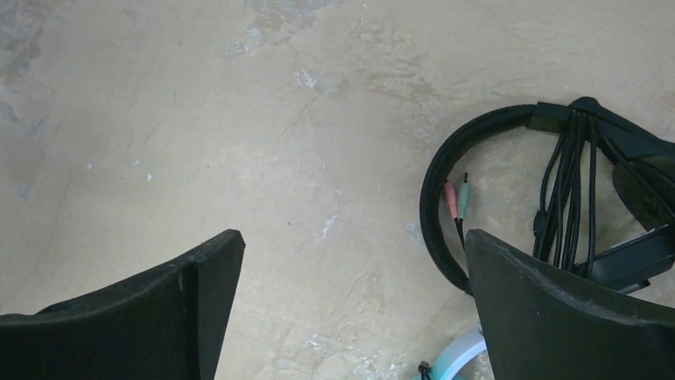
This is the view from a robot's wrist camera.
<question>If the picture were gradually cropped from its right side, which of the pink plug at (449, 191) or the black headphones at (668, 191) would survive longer?</question>
<answer>the pink plug</answer>
<question>Sliding the black headphones at (668, 191) straight sideways out of the frame, which way is the shorter trip, left or right?</question>
<answer>right</answer>
<question>If the gripper moved sideways into the pink plug at (449, 191), which side of the gripper, left or right, would trail behind the contact, as the camera sees it?</question>
<answer>left</answer>
